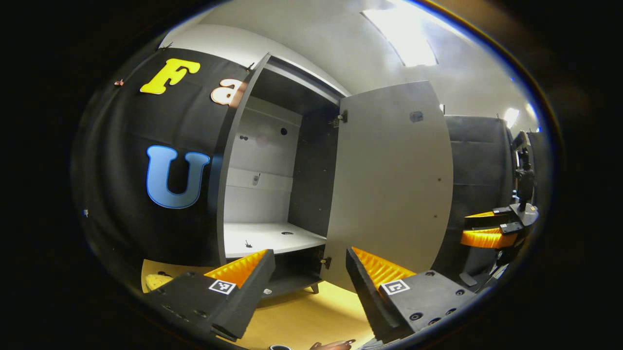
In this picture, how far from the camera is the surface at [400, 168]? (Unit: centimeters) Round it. 36
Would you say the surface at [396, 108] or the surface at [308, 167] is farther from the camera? surface at [308, 167]
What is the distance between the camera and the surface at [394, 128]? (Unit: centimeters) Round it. 37
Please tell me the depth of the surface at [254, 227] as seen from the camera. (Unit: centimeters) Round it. 55
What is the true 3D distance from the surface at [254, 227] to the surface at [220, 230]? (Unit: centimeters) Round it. 30
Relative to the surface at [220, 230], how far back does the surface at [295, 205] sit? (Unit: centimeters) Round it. 41
